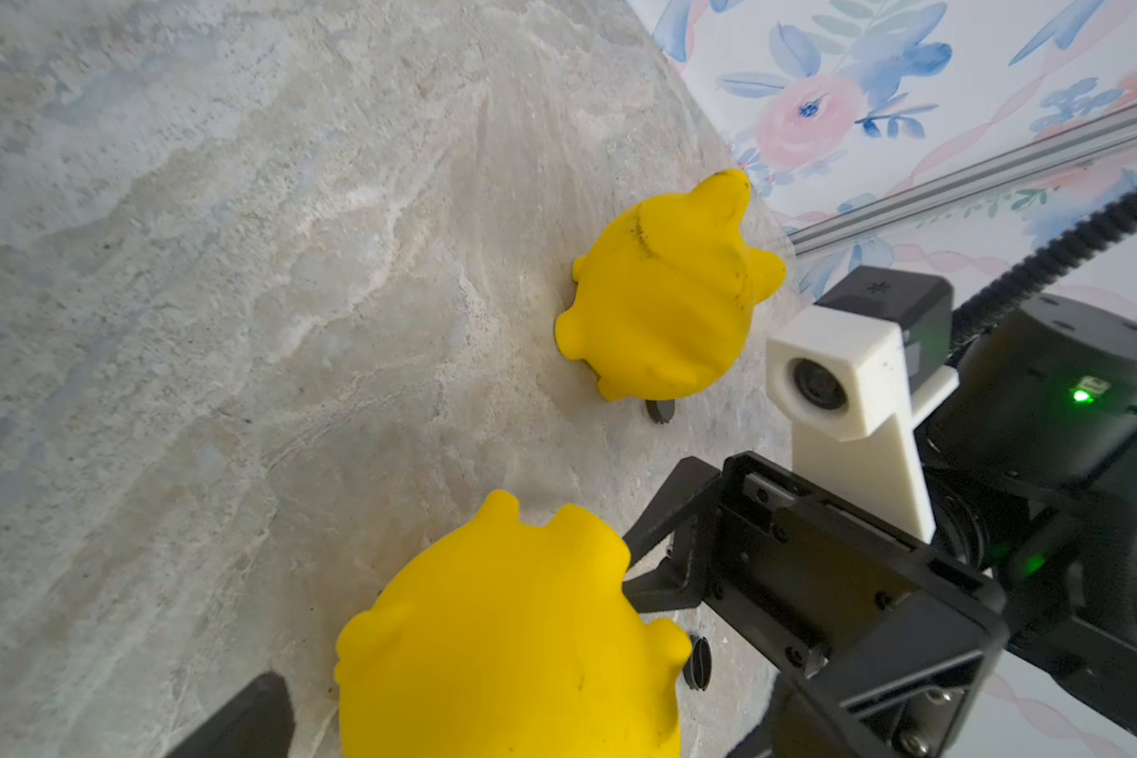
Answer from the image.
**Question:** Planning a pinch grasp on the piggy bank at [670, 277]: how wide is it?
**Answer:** approx. 132 millimeters

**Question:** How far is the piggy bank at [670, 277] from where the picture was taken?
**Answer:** approx. 254 millimeters

